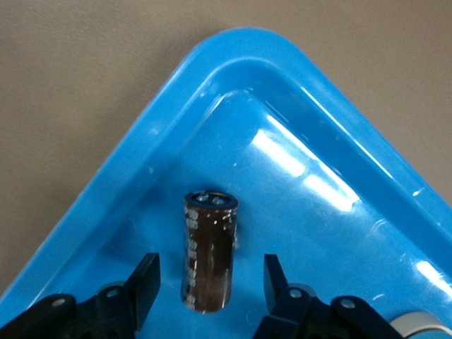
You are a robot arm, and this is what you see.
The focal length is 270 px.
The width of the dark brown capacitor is 0.024 meters.
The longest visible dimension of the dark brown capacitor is 0.065 meters.
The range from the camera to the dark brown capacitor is 0.135 meters.
